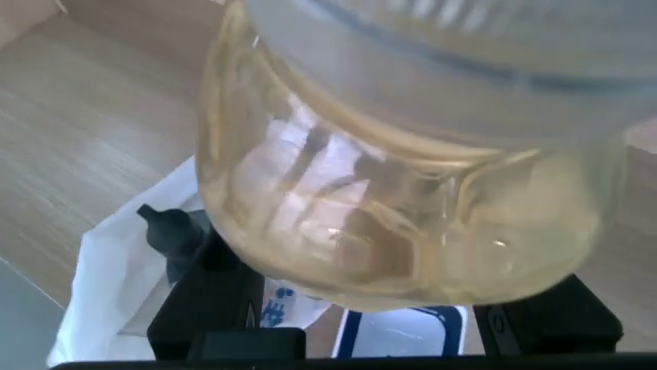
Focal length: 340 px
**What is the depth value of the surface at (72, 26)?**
Looks like 23.0 in.

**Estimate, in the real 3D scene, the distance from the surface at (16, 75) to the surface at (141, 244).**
About 16.5 in.

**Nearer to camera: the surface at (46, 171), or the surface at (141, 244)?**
The surface at (141, 244), it seems.

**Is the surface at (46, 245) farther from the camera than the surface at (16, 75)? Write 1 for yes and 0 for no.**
0

